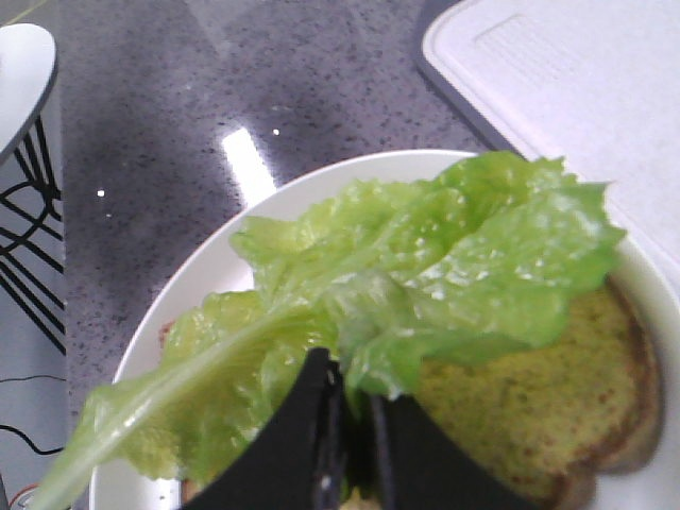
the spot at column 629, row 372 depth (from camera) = 13 centimetres.
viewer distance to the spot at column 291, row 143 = 27 centimetres.
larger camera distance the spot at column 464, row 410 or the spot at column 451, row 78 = The spot at column 451, row 78.
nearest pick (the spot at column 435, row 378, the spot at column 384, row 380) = The spot at column 384, row 380.
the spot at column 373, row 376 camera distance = 9 centimetres.
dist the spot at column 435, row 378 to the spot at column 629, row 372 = 5 centimetres.
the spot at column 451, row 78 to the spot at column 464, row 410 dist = 16 centimetres.
